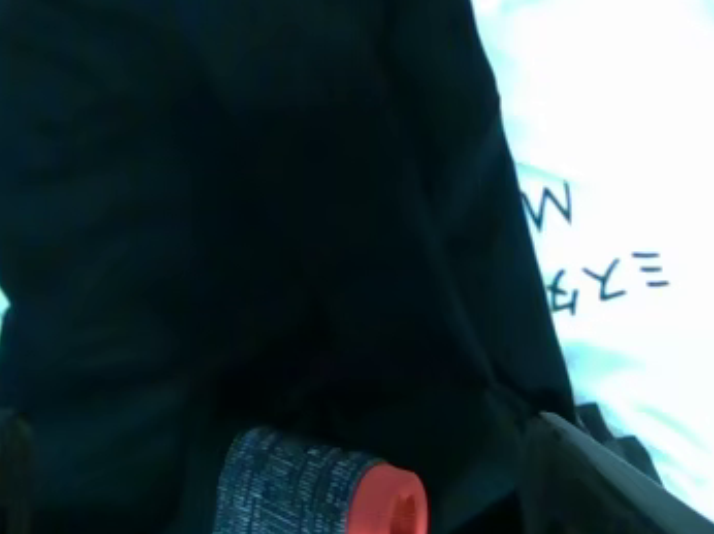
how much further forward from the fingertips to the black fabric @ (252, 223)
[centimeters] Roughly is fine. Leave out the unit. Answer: 11
